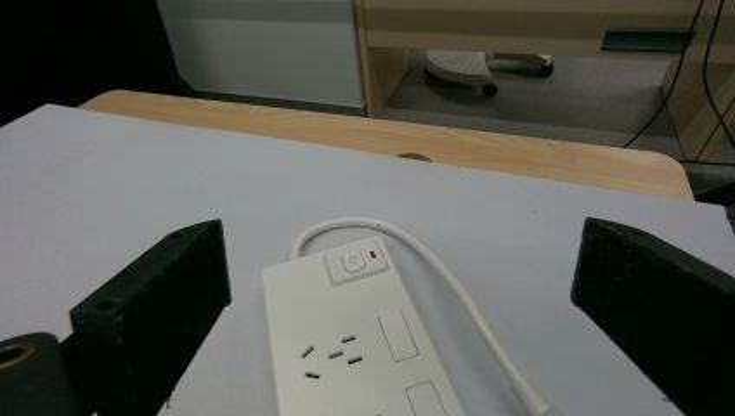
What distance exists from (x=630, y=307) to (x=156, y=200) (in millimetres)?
379

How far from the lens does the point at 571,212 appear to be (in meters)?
0.296

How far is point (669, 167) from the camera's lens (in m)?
0.355

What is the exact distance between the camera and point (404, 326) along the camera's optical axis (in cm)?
21.0

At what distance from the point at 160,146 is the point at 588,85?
178.8 centimetres

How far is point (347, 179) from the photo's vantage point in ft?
1.161

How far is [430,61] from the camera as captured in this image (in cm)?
173.1

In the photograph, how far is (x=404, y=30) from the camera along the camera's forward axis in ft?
4.189

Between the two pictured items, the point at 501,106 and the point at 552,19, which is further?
the point at 501,106

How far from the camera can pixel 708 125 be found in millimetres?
1172

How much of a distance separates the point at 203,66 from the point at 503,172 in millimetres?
1532

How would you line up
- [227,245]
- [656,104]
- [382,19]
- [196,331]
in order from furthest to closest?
1. [656,104]
2. [382,19]
3. [227,245]
4. [196,331]

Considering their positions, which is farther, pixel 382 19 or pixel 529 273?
pixel 382 19

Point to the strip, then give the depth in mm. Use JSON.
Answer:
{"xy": [356, 345], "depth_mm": 206}

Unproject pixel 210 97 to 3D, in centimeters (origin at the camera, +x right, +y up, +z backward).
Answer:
(-67.1, 47.1, -161.2)

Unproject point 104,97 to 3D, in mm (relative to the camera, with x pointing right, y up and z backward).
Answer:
(-415, 174, -592)

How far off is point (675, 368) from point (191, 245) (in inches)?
3.85

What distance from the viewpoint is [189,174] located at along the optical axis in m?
0.384
